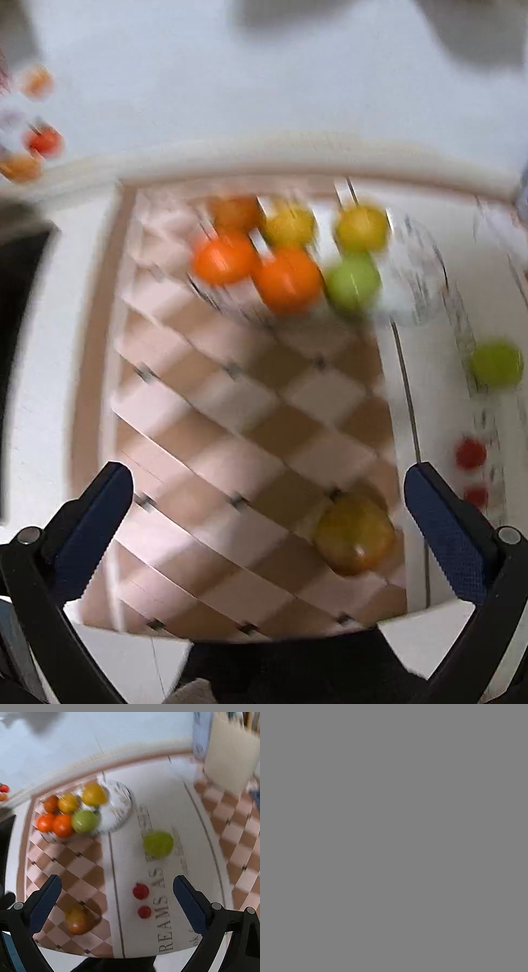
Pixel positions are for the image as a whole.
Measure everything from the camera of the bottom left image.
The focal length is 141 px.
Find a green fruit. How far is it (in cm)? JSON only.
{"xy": [158, 844], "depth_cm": 25.5}
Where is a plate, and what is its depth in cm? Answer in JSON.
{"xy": [126, 809], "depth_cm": 33.2}
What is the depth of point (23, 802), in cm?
52.3
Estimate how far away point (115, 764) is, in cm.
44.1
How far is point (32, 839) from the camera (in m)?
0.41
